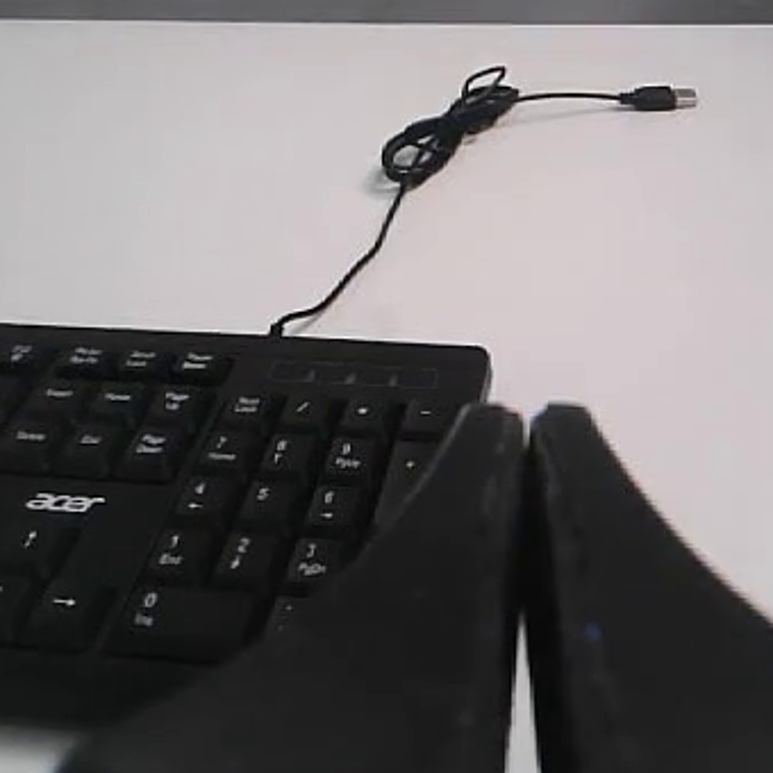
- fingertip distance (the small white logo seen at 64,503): 22 cm
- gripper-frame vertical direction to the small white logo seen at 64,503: down
